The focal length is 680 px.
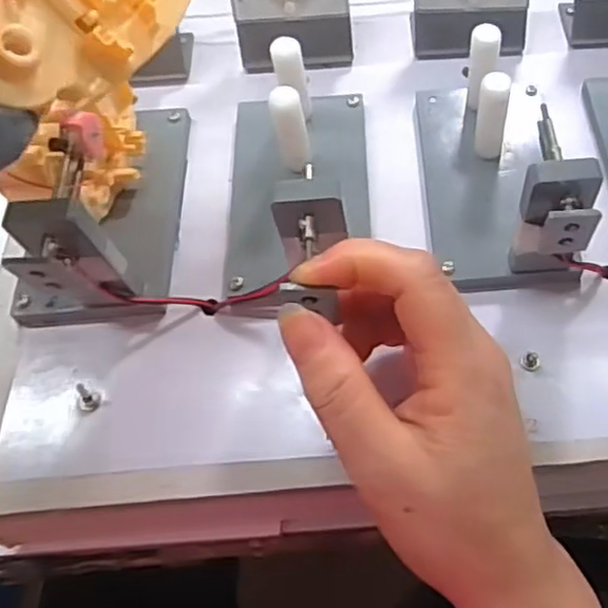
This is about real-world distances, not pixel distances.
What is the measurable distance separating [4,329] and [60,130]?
10.3 cm

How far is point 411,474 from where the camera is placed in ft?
0.74

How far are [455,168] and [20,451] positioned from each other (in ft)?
0.77

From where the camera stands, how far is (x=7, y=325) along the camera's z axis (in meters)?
0.34

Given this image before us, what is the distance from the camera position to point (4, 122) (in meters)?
0.21

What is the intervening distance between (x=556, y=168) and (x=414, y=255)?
0.232 feet

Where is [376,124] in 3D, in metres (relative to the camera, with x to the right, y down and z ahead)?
(0.041, -0.100, 0.365)

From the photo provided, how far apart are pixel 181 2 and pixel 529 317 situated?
200mm

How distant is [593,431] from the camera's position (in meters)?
0.28

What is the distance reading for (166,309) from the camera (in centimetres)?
33.7

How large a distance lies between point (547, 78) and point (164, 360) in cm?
25.6

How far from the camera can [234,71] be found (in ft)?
1.30

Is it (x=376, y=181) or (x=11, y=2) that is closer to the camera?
(x=11, y=2)

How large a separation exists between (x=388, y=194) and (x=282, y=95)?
7.5 centimetres

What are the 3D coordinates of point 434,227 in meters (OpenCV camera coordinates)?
(0.065, -0.038, 0.328)

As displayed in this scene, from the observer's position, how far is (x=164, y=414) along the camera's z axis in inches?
12.74

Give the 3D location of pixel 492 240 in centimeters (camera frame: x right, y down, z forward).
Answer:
(9.1, -3.1, 31.6)

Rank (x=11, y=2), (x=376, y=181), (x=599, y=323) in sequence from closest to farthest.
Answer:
(x=11, y=2)
(x=599, y=323)
(x=376, y=181)

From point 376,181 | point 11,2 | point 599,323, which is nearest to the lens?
point 11,2

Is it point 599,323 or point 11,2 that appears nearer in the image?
point 11,2

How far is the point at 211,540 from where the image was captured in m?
0.36

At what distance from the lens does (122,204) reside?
0.35 m
